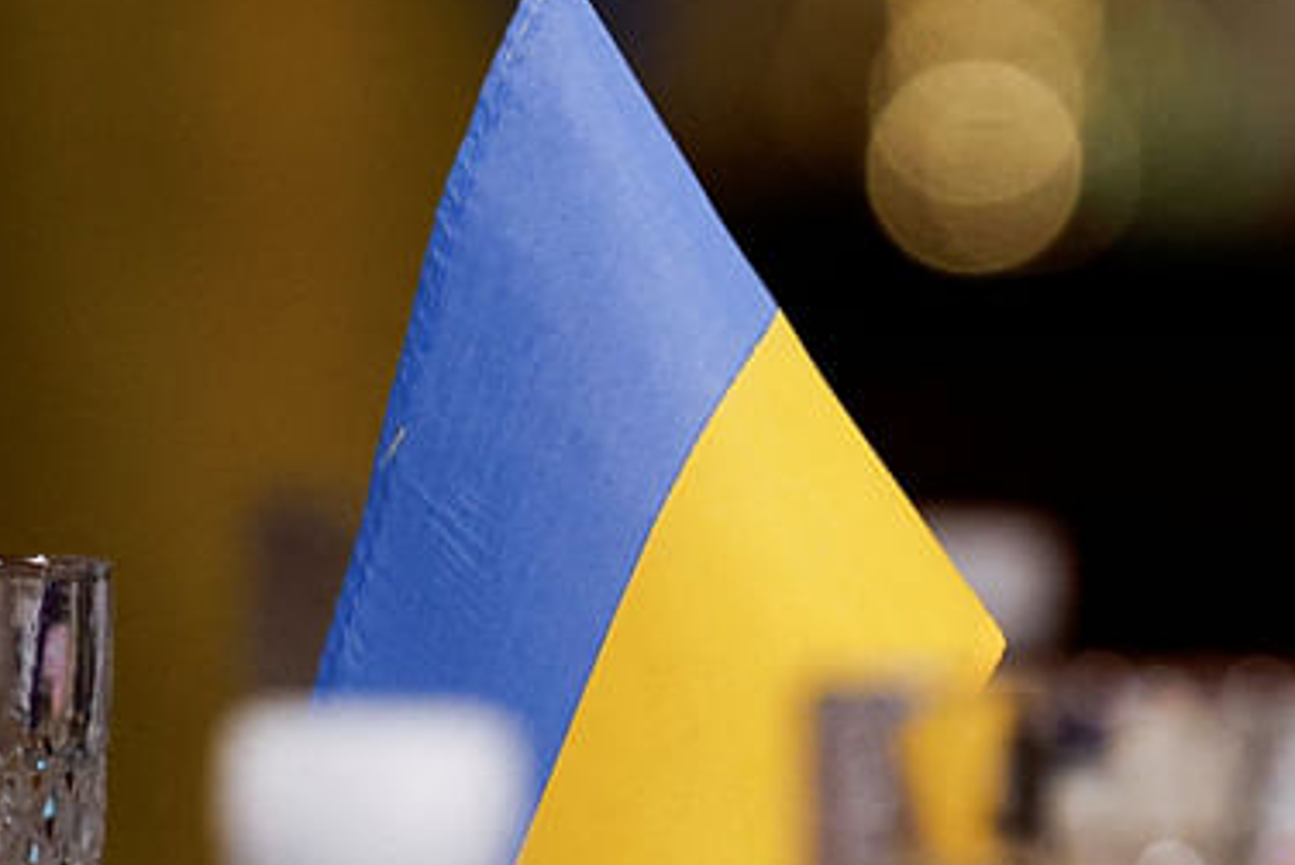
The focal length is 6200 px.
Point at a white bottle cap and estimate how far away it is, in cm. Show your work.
Location: (370, 801)
Edge pixels: (218, 801), (525, 794)
Apparent size = √((525 − 218)² + (801 − 794)²) = 307 px
Real size ≈ 3.3 cm
Distance from the camera = focal length × real size / apparent size = 6200 × 3.3 / 307 = 66.6 cm
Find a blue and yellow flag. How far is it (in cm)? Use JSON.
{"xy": [632, 566], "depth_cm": 83.6}
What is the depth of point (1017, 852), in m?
0.659
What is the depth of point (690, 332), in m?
0.846
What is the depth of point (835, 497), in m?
0.840
